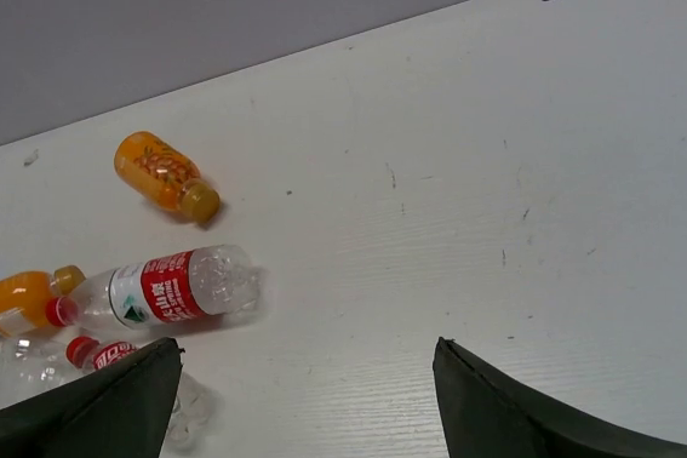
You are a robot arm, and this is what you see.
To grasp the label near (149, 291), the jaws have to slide left.
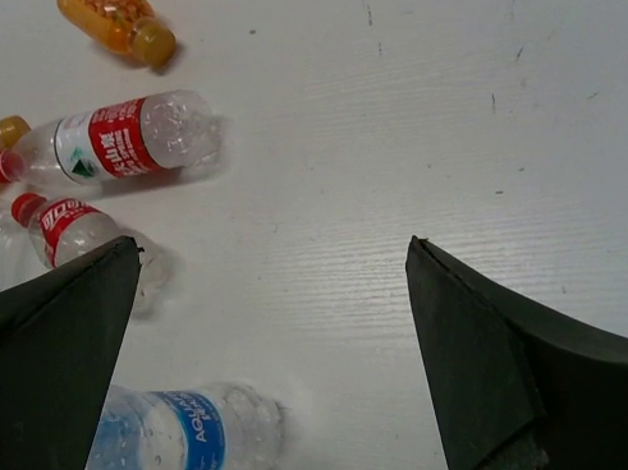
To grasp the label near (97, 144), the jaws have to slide left.
